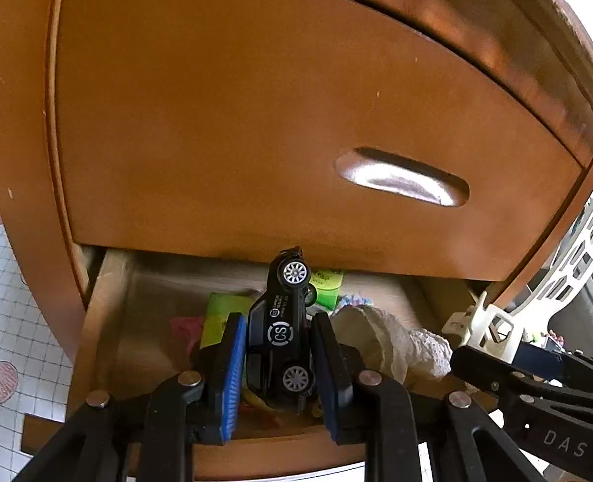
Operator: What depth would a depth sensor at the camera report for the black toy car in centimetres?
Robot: Somewhere near 11.1cm.
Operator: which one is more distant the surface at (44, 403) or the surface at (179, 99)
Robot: That would be the surface at (44, 403).
